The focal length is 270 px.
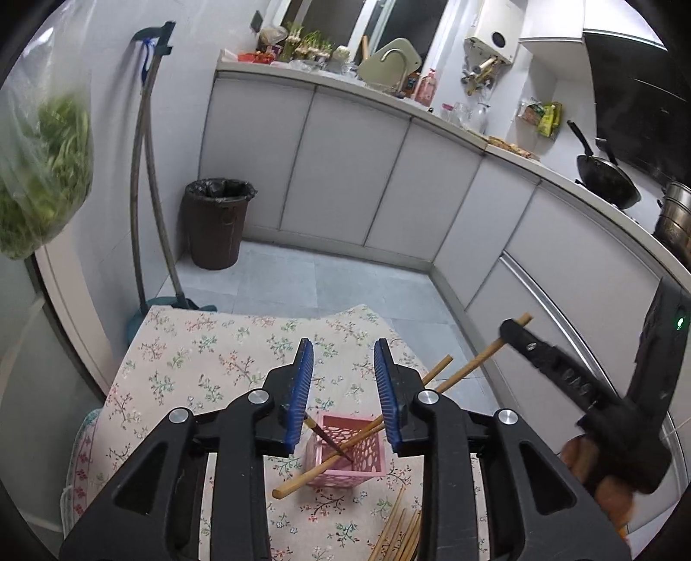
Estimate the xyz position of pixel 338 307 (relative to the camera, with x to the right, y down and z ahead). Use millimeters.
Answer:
(-27, 95, 1006)

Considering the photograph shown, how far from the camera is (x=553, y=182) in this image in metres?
0.66

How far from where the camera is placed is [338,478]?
235 mm

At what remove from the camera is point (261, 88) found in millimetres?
766

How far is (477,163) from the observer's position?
3.465 ft

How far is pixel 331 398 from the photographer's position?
39.1 centimetres

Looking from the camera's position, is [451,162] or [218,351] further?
[451,162]

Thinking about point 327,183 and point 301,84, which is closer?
point 301,84

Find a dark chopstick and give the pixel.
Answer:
(328, 440)

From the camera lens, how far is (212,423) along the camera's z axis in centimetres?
6.8

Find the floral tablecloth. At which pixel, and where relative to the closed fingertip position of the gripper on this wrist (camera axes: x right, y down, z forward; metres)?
(207, 358), offset (-0.220, 0.088, 0.242)

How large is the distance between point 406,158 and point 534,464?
3.783 ft

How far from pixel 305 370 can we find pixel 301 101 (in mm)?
1030

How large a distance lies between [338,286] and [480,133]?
1.27m

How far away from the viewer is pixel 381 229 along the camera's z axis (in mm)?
1229

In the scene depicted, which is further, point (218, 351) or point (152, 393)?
point (218, 351)

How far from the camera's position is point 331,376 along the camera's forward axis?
1.402 ft

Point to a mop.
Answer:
(147,173)

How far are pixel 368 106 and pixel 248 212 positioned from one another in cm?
67.0

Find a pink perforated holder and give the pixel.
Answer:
[343, 463]

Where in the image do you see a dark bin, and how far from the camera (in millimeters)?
[216,225], 829 millimeters

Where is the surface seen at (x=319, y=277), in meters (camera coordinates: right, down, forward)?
(-0.109, -0.019, 1.128)
